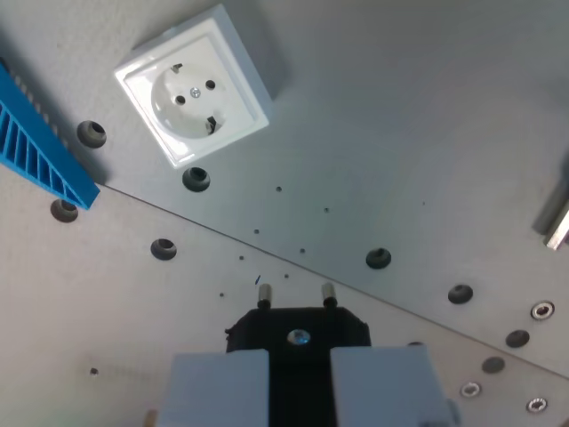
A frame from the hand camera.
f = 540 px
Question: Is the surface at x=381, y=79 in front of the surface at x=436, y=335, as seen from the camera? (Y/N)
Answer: Y

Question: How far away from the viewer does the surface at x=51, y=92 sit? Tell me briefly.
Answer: The depth is 33.1 cm.

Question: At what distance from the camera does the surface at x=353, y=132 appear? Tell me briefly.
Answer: Around 34.3 cm.

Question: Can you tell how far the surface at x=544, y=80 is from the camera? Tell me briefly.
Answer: Roughly 33.0 cm from the viewpoint.

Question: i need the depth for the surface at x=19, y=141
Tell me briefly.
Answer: Estimated at 31.1 cm.

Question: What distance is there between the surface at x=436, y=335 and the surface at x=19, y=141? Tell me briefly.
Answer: The distance is about 31.7 cm.

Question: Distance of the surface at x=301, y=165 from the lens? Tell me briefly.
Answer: 35.3 cm.

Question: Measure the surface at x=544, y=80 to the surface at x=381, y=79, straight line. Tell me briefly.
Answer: Somewhere around 9.8 cm.

